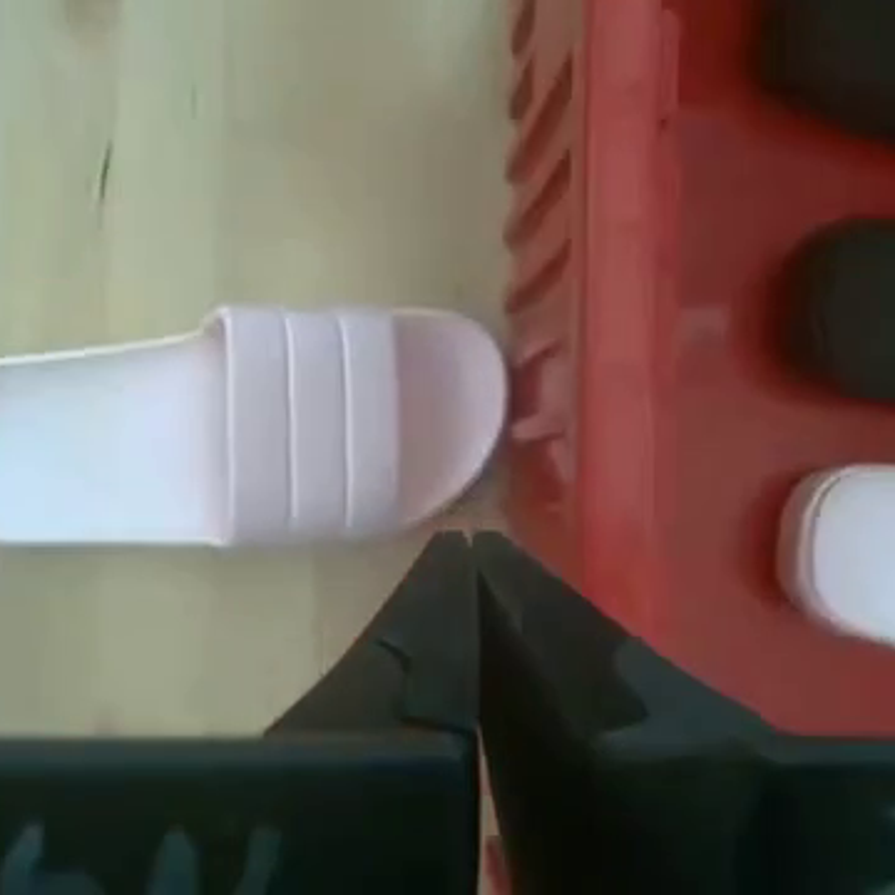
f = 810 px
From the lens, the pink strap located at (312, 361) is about 332 millimetres away.
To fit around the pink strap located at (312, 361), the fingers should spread 71 millimetres.
